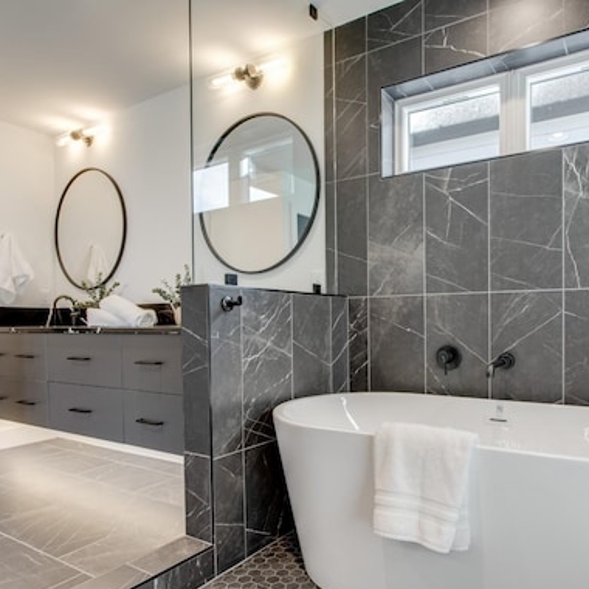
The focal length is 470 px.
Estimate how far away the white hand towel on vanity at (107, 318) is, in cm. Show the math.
Opposite edges: (86, 321), (128, 324)
Physical size ≈ 25.1 cm
Size in pixels = √((128 − 86)² + (324 − 321)²) = 42 px
Distance = focal length × physical size / size in pixels = 470 × 25.1 / 42 = 280.9 cm
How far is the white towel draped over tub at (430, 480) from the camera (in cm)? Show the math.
Opposite edges: (425, 425), (426, 549)
Physical size ≈ 35.1 cm
Size in pixels = √((426 − 425)² + (549 − 425)²) = 124 px
Distance = focal length × physical size / size in pixels = 470 × 35.1 / 124 = 133.0 cm
